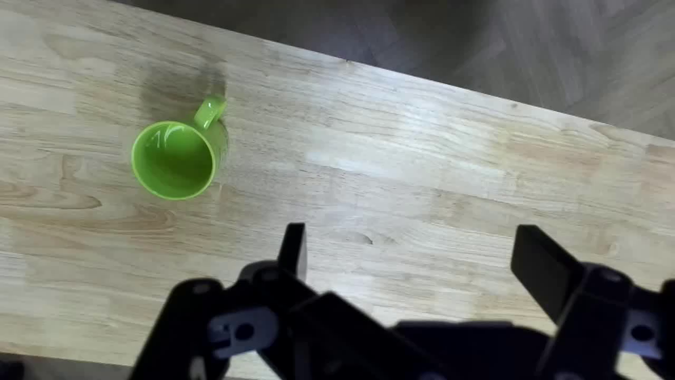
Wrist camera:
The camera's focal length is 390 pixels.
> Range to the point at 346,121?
19.9 in
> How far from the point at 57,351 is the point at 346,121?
21.8 in
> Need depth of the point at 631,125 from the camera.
51.2 in
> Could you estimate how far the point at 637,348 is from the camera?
4.5 in
